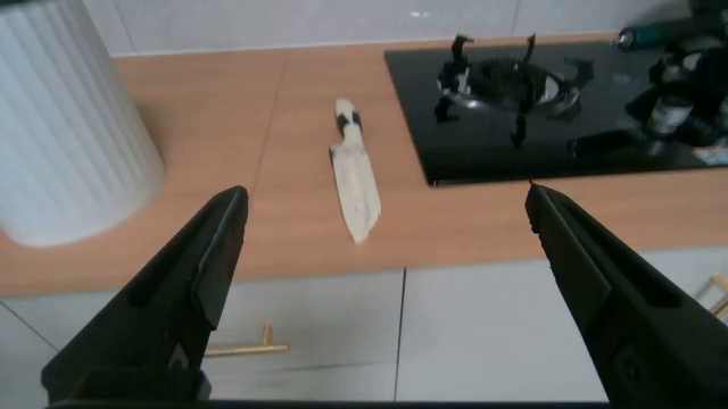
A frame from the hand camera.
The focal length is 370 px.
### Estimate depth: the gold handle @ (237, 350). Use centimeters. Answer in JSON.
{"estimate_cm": 43.6}

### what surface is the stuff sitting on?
A light wood-look kitchen countertop

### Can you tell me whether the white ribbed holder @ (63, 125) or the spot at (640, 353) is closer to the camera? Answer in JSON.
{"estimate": "spot at (640, 353)"}

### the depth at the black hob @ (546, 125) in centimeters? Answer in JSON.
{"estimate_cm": 51.3}

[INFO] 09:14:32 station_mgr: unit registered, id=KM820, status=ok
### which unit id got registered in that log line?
The registered unit id is KM820.

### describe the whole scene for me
A kitchen counter seen from above, with a pale knife-shaped object lying between a white ribbed container on the left and a black hob on the right. White cabinet fronts with gold handles are below the counter, and pale tiles are behind it. Two dark gripper fingers come in from the bottom of the view.

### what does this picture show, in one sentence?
It shows a gripper's view of a kitchen counter with a pale knife-like object next to a black hob and a white ribbed container.

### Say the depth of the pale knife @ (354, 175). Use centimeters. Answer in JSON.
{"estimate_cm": 42.9}

